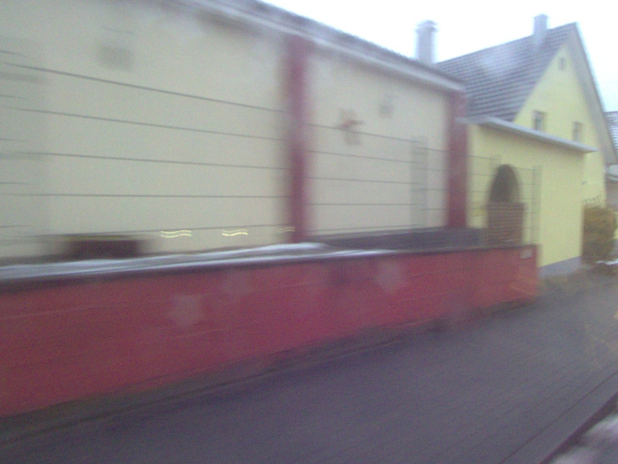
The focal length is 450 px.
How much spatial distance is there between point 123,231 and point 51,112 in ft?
4.34

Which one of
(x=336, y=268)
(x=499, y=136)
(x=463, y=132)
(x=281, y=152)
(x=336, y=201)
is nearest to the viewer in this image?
(x=336, y=268)

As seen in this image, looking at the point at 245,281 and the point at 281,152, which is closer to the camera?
the point at 245,281

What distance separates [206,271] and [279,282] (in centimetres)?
73

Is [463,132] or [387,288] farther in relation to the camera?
[463,132]

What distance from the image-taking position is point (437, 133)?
28.8 feet

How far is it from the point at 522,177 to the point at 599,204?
806 centimetres

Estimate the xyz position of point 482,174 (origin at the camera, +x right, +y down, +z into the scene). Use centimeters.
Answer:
(354, -114, 893)

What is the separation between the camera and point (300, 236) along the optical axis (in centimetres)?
632

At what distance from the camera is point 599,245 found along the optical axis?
15.8m

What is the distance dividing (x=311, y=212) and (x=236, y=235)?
45.4 inches

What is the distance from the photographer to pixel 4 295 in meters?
2.74

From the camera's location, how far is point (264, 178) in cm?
621

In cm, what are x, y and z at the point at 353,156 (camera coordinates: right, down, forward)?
(73, -120, 729)

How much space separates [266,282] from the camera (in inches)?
156

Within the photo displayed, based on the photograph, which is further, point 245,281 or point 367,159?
point 367,159

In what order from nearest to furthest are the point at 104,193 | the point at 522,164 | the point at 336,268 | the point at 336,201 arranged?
the point at 336,268, the point at 104,193, the point at 336,201, the point at 522,164

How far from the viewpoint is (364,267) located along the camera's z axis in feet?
15.9

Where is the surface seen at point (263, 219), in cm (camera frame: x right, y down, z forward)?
(-62, -16, 625)

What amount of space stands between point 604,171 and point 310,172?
1878 cm

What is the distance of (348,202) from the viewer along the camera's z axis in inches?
285

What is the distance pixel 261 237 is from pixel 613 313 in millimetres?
5970

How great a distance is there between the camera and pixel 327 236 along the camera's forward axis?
6.91 metres
